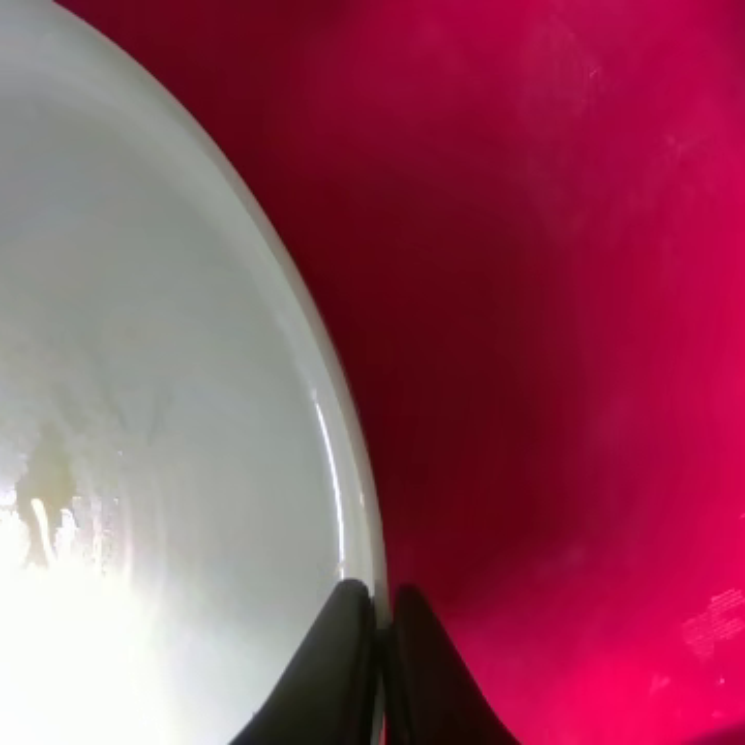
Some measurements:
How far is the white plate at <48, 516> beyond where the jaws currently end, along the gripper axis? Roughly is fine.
3 cm

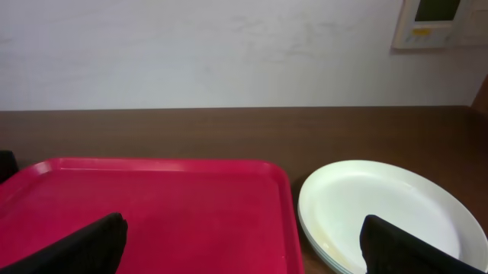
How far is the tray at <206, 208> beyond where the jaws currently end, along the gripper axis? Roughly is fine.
18 cm

